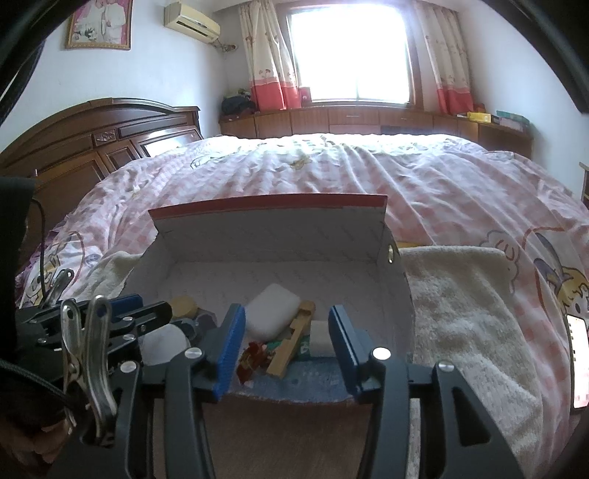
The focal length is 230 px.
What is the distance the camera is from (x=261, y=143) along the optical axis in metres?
1.156

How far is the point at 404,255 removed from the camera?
239mm

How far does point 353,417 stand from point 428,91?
3021 millimetres

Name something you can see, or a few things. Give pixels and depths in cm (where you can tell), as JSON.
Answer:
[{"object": "wooden headboard", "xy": [96, 140]}, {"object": "cream towel", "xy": [468, 302], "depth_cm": 18.2}, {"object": "phone", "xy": [578, 365]}, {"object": "red trinket", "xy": [252, 357], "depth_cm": 16.3}, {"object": "white block", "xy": [272, 311], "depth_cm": 19.4}]

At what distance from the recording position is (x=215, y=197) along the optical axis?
1.400 ft

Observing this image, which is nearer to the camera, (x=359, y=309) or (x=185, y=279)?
(x=359, y=309)

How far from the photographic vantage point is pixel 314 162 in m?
0.459

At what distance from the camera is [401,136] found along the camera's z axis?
1.059 m

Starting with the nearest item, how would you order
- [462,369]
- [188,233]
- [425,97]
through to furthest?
[462,369] < [188,233] < [425,97]

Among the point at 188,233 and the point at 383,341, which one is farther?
the point at 188,233

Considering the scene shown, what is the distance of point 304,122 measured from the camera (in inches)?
78.63

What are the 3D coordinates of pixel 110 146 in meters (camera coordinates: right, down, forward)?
(-0.946, -0.570, 0.850)

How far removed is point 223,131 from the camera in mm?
2158

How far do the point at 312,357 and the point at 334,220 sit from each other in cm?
12.7

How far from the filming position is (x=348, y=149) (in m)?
0.506

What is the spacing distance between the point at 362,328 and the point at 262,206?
0.150 meters

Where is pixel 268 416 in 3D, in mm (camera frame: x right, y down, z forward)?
(-13, 130, 144)

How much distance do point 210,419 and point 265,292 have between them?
13.1cm
